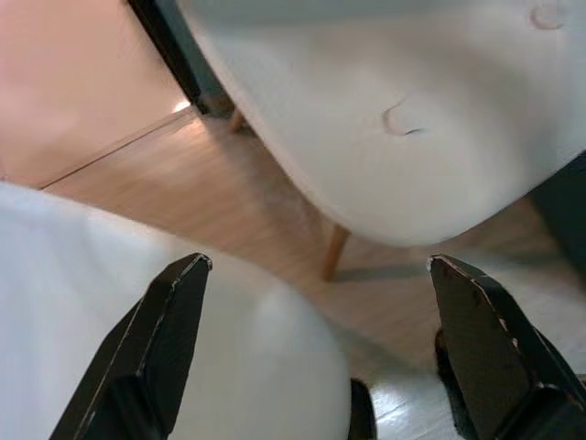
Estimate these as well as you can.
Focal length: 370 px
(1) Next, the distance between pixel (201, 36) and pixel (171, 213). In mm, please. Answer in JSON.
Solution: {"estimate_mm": 502}
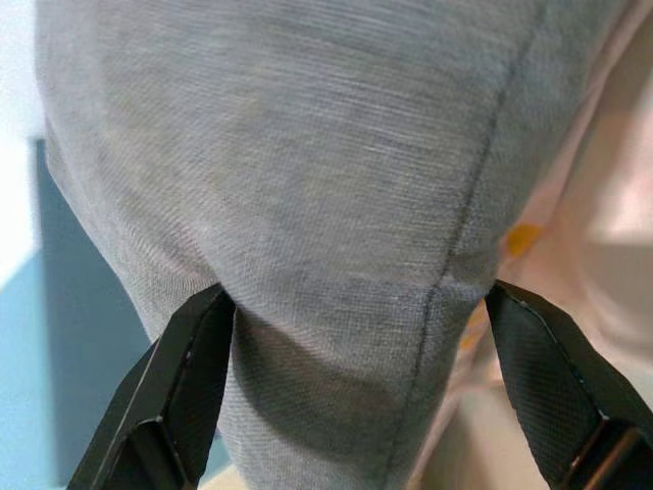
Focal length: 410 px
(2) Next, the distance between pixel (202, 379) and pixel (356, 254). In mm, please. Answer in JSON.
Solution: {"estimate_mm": 40}
